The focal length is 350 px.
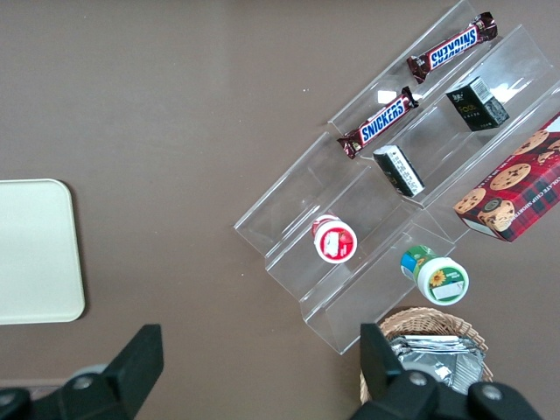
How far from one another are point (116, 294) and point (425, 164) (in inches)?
22.79

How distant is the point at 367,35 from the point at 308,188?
0.266 m

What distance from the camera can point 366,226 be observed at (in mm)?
603

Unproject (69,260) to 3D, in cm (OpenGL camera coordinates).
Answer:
(-36.8, -9.0, -59.6)

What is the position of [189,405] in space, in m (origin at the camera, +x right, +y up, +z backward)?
(-0.176, -0.364, -0.642)

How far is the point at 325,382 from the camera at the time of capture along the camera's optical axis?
2.125ft

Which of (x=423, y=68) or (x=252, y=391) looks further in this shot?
(x=252, y=391)

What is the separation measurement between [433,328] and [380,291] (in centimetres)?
16.1

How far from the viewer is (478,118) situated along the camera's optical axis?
0.456 meters

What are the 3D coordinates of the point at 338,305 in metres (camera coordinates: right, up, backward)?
(0.081, -0.151, -0.532)

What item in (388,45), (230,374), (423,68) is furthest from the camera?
(230,374)

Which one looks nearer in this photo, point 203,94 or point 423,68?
point 423,68

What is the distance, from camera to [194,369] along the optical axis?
632 millimetres

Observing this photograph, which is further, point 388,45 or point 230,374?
point 230,374

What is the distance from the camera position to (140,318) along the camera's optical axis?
630 millimetres

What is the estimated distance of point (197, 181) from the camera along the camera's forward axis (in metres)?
0.588

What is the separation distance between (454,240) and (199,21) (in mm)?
512

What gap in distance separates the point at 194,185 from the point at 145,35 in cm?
24.7

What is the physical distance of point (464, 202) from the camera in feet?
1.391

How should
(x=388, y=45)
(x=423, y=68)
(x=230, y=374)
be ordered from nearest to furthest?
(x=423, y=68) < (x=388, y=45) < (x=230, y=374)

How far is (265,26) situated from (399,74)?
0.756ft

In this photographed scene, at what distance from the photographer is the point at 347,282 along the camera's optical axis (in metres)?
0.525

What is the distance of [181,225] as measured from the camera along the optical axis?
598mm
